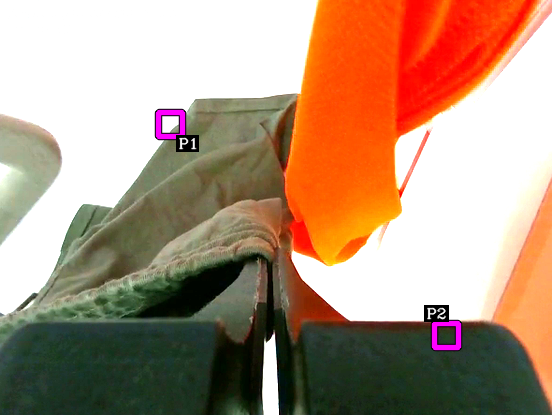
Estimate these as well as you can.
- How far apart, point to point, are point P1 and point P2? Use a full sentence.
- The Euclidean distance from point P1 to point P2 measures 46.3 cm.
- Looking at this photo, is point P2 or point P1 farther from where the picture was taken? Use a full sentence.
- Between point P2 and point P1, the more distant from the lens is point P1.
